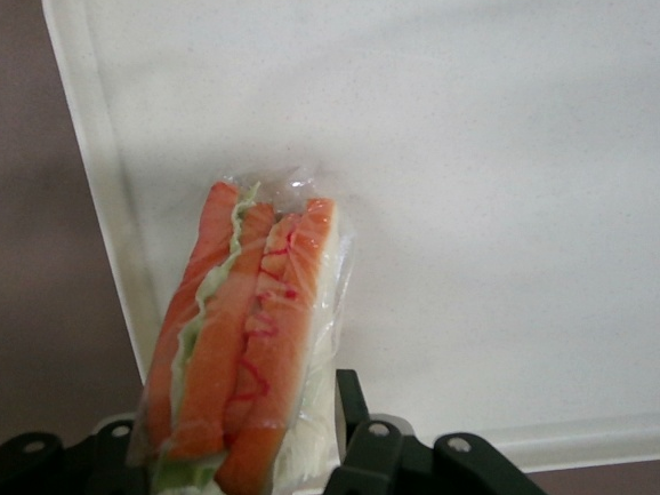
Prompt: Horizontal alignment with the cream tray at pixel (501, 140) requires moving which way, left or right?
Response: right

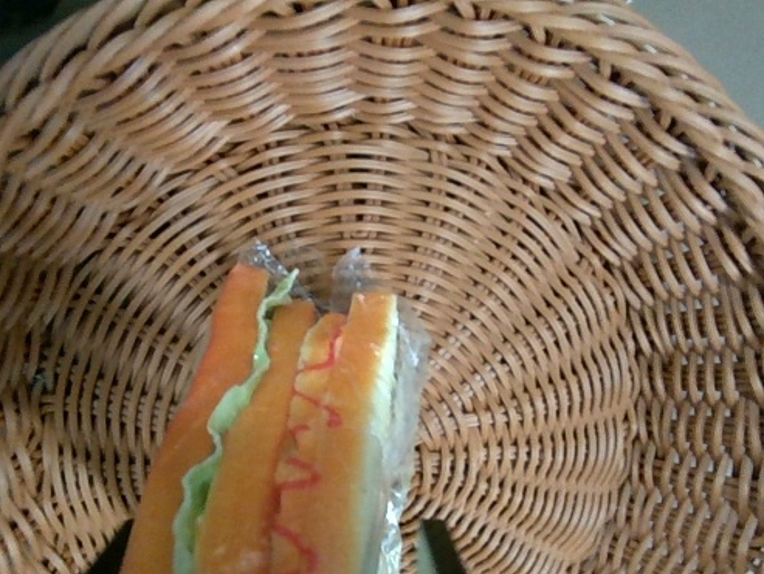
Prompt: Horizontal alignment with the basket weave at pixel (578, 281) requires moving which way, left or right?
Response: right

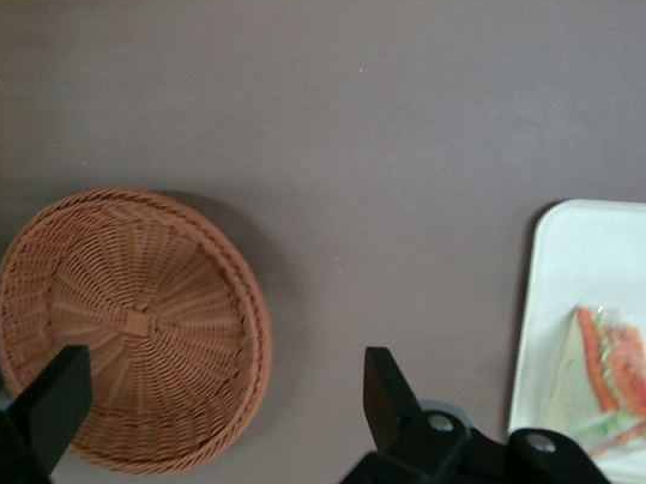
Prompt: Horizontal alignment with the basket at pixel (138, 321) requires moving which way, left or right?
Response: left

